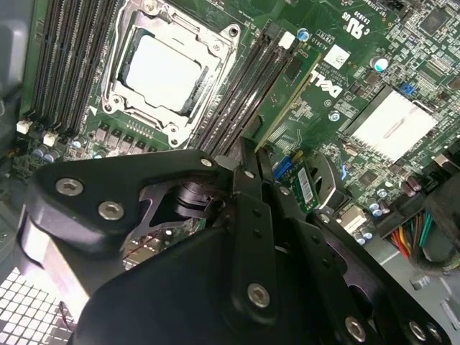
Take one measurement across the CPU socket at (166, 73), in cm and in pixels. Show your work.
True size ≈ 7.8 cm
Edges: (108, 54), (216, 90)
Size in pixels = √((216 - 108)² + (90 - 54)²) = 114 px
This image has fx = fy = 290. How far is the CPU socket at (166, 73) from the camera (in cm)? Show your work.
Distance from the camera = focal length × true size / size in pixels = 290 × 7.8 / 114 = 19.8 cm
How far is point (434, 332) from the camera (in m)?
0.081
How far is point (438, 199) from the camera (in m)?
0.205
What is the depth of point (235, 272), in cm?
6.6
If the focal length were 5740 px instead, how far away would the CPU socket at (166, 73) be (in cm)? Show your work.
Distance from the camera = focal length × true size / size in pixels = 5740 × 7.8 / 114 = 392.7 cm
